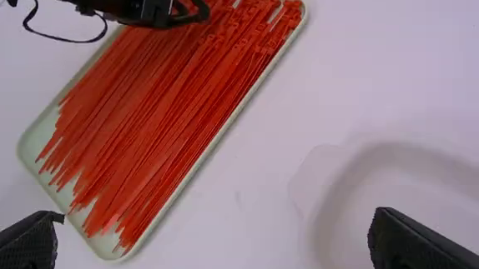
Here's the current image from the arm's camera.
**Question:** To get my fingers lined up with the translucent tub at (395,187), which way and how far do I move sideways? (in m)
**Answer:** Best guess: 0.153 meters right.

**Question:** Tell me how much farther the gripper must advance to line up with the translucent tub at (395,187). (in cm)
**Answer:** I'd say 14.8 centimeters.

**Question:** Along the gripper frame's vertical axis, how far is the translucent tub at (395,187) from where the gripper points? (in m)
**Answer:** It's 0.107 meters down in the gripper's frame.

